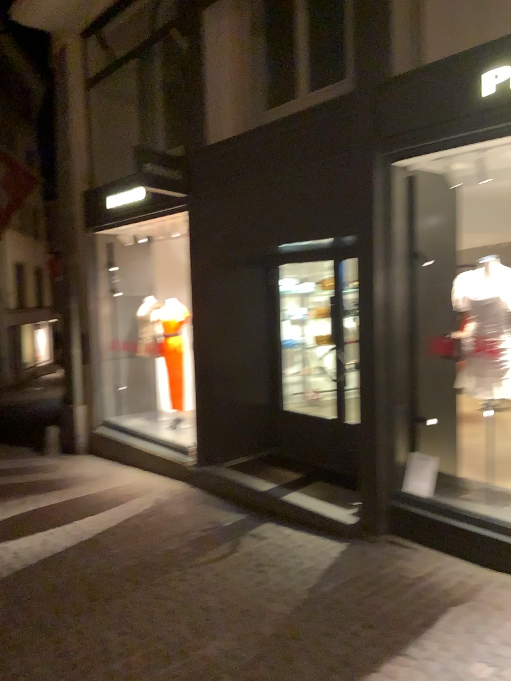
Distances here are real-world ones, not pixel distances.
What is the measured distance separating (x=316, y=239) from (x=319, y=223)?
0.15m

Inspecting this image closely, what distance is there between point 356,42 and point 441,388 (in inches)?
105

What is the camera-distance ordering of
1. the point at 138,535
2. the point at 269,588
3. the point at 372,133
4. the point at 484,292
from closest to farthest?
1. the point at 269,588
2. the point at 484,292
3. the point at 372,133
4. the point at 138,535

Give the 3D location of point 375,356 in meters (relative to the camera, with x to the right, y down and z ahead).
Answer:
(0.89, 0.17, 4.19)

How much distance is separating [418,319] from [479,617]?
2.14 m

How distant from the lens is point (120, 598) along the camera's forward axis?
361 centimetres

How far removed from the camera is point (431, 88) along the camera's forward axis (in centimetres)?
378

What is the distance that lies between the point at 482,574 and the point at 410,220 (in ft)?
8.03

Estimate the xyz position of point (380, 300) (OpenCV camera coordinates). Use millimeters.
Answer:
(922, -237, 4152)

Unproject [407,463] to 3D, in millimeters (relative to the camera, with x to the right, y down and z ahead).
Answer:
(1150, 978, 4277)

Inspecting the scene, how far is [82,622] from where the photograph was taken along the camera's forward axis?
3355 millimetres

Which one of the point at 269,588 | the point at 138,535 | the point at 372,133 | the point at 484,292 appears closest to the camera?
the point at 269,588

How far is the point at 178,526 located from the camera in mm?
4715

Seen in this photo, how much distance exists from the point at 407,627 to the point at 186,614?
126 centimetres

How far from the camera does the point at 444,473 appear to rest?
426 cm

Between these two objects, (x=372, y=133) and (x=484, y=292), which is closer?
(x=484, y=292)

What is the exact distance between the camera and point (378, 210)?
418cm

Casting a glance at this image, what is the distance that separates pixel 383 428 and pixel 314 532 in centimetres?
98

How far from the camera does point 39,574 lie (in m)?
4.03

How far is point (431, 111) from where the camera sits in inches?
150

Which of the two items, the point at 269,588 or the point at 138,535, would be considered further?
the point at 138,535

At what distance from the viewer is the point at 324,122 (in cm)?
456
